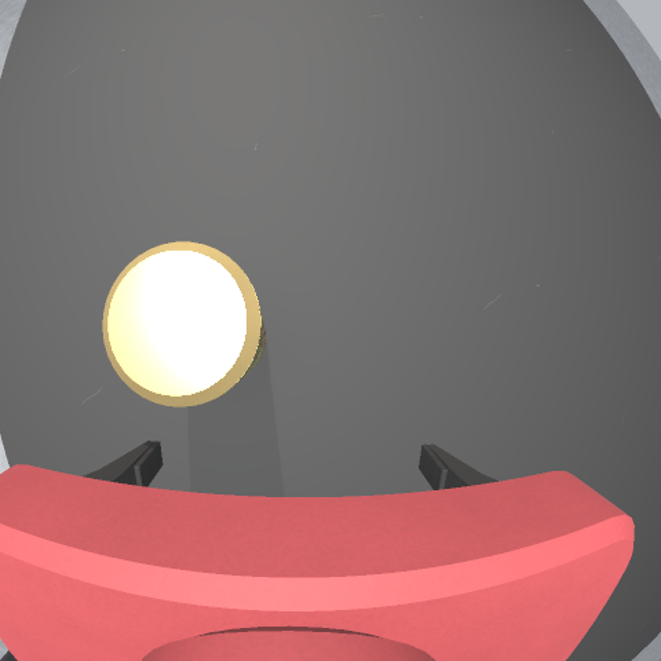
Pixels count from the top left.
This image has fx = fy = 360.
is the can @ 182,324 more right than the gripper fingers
No.
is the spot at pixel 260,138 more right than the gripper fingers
No.
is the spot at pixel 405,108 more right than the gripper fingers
Yes.
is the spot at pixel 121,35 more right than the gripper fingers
No.
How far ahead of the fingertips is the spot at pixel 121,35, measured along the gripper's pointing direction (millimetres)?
158 millimetres.
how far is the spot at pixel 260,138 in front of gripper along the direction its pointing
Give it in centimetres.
14.0 centimetres.
